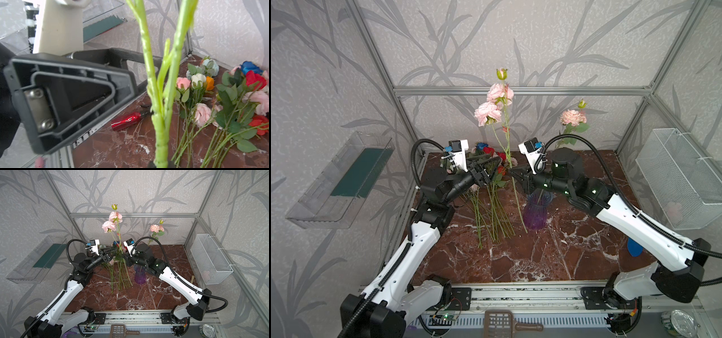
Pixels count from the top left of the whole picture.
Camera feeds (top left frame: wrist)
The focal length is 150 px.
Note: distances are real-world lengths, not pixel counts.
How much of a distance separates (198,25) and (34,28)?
2.290 feet

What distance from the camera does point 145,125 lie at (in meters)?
0.592

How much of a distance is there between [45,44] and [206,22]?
669 mm

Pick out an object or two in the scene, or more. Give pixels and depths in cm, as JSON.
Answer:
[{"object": "red bottle", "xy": [129, 120], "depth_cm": 59.7}]

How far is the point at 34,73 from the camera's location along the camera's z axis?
110 mm

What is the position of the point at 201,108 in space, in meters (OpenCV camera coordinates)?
(0.229, 0.078, 0.482)

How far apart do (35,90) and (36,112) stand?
0.045ft

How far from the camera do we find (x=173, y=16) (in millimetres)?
714

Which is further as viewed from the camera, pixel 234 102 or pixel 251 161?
pixel 234 102

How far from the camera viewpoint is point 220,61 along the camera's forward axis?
676 millimetres

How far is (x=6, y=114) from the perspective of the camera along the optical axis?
20.6cm

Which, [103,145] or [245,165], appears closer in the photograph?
[245,165]

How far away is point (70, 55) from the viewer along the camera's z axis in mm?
150

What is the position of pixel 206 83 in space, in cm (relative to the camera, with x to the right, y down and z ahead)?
(28.1, -0.3, 54.6)

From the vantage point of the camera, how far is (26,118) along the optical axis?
0.375ft

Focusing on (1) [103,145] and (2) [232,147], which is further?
(1) [103,145]

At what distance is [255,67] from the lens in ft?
1.358

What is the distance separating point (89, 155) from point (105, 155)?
6.8 centimetres
